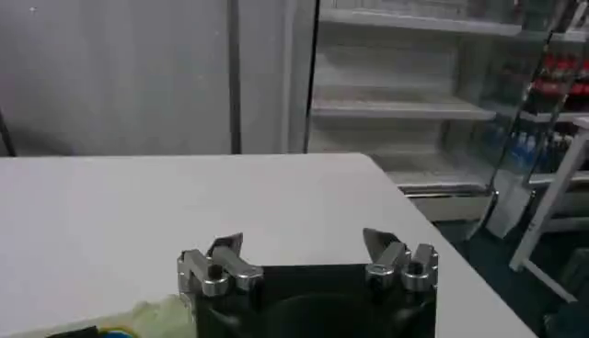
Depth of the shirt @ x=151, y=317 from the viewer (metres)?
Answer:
0.300 metres
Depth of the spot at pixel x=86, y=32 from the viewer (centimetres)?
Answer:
153.3 centimetres
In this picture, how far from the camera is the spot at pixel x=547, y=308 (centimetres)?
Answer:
123.0 centimetres
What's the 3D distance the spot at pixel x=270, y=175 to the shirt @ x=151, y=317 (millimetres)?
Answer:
326 millimetres
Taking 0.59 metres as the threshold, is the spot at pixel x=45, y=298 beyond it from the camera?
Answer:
No
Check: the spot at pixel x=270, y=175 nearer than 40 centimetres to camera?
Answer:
No
